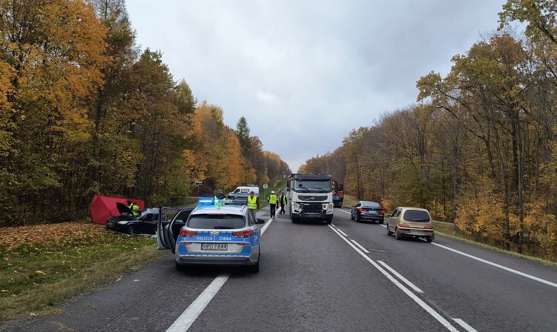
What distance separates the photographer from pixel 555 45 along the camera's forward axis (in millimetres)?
16422

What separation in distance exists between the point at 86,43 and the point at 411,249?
1781cm

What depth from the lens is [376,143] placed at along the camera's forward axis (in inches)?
2111

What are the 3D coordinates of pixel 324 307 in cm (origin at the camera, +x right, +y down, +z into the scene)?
(75, 230, 566)

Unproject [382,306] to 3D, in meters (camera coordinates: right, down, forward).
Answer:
(1.73, 2.33, 5.79)

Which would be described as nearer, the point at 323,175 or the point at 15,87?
the point at 15,87

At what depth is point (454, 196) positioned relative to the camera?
121ft

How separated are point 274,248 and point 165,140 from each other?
20.5m

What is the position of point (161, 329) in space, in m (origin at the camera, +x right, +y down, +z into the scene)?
(-1.51, 2.11, 4.48)

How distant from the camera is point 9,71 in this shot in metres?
13.1

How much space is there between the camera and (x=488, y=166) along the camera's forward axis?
2931cm

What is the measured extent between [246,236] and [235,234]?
255mm

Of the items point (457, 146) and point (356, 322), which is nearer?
point (356, 322)

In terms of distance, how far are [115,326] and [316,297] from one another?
10.8 ft

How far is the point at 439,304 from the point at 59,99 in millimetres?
17225

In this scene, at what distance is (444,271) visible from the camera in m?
9.17

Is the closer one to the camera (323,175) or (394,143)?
(323,175)

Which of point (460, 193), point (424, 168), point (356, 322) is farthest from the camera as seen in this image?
point (424, 168)

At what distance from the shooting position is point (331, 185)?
70.4ft

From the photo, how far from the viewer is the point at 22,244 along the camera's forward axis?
1127cm

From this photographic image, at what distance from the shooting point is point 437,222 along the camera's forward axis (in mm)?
32062

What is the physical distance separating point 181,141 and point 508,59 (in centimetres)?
2475

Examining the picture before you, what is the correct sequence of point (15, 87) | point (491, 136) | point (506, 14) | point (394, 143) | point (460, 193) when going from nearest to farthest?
1. point (15, 87)
2. point (506, 14)
3. point (491, 136)
4. point (460, 193)
5. point (394, 143)
